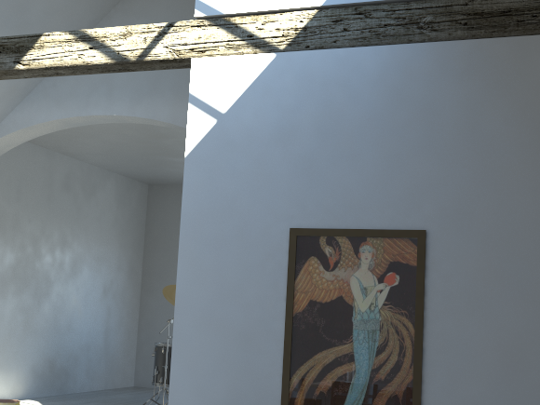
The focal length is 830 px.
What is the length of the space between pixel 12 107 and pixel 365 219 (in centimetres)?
370

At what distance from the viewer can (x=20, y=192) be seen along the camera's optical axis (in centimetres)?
933

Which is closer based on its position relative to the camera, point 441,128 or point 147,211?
point 441,128

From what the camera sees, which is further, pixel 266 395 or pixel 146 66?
pixel 146 66

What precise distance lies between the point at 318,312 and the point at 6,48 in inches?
108

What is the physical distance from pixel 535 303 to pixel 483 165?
0.73 m

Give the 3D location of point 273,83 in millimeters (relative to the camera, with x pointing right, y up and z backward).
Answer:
(18, 674, -4679)

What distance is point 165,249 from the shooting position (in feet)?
39.2

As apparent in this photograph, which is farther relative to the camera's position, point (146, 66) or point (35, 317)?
point (35, 317)

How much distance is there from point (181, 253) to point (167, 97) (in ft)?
6.57

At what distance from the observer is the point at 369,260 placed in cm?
434

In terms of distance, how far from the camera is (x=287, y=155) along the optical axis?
15.0ft

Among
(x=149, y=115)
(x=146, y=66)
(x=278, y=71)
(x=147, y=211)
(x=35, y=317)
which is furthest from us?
(x=147, y=211)

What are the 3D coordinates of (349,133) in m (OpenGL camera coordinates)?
(0.43, 0.37, -4.48)

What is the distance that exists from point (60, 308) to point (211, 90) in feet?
19.9

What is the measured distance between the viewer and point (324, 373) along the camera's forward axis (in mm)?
4325

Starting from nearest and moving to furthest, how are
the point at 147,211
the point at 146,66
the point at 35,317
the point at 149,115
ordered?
the point at 146,66, the point at 149,115, the point at 35,317, the point at 147,211

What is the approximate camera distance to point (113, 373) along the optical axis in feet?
36.9

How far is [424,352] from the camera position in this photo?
4.17m

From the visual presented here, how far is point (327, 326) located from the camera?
4.36 metres

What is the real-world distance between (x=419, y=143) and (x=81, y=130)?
17.1 feet

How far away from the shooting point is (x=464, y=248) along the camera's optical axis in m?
4.19

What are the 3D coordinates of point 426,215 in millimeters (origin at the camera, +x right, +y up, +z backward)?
(807, -67, -4272)
